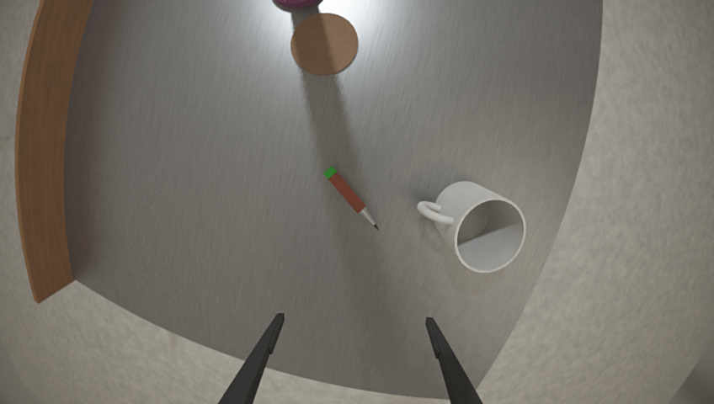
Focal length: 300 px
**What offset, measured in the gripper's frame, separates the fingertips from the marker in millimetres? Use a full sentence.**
Your fingertips get to the marker if you move the hand 12 mm left, 20 mm up and 246 mm forward.

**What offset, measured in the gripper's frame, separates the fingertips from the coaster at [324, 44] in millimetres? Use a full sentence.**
Your fingertips get to the coaster if you move the hand 46 mm left, 227 mm up and 263 mm forward.

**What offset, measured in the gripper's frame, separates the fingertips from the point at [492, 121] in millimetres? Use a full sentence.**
Your fingertips get to the point at [492, 121] if you move the hand 193 mm right, 126 mm up and 262 mm forward.

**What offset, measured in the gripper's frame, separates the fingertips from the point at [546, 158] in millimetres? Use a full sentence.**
Your fingertips get to the point at [546, 158] if you move the hand 291 mm right, 77 mm up and 260 mm forward.

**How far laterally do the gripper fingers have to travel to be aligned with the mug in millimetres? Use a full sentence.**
Laterally, the mug lies away from the gripper tips by 184 mm right.

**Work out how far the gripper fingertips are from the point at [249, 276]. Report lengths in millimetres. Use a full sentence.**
From the end effector fingertips to the point at [249, 276] it is 336 mm.

